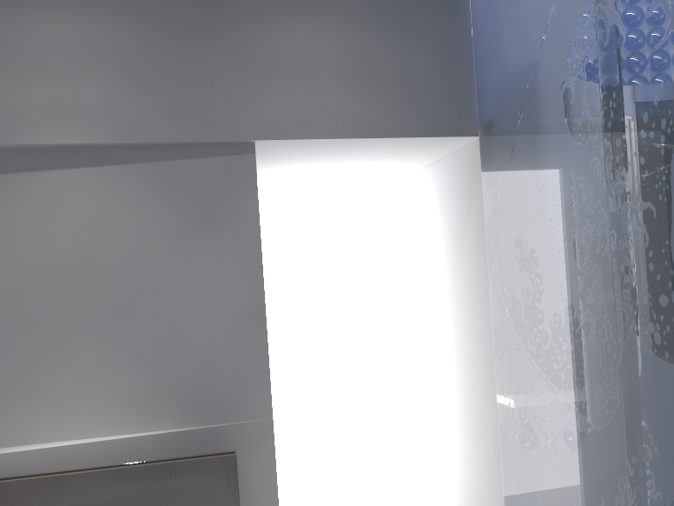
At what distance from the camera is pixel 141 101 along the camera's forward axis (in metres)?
2.97

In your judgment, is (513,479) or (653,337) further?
(513,479)

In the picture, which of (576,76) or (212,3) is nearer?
(576,76)

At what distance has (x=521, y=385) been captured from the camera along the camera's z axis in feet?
9.66

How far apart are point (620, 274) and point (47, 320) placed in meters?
2.04

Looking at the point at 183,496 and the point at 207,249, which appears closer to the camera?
the point at 183,496

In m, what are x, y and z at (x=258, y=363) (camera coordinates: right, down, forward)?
(-0.31, 0.44, 3.05)

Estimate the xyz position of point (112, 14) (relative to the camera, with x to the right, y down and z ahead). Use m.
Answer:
(-0.84, -0.89, 2.97)

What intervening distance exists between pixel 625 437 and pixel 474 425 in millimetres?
1400

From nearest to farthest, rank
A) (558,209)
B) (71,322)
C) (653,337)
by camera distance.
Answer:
(653,337), (558,209), (71,322)

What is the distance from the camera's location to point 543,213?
8.81ft

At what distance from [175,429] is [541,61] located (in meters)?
1.91

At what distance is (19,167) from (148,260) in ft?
1.89

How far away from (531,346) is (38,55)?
2112 millimetres

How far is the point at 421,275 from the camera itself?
424 centimetres

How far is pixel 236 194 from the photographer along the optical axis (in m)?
3.07

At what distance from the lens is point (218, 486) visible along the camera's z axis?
278cm

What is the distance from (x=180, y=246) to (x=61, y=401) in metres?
0.72

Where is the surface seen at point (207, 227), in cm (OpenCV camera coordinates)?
(-51, -10, 304)

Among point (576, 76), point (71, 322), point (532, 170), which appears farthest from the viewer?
point (71, 322)

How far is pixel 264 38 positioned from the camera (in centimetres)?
309

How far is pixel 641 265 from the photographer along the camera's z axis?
206 cm

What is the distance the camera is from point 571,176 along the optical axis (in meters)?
2.47
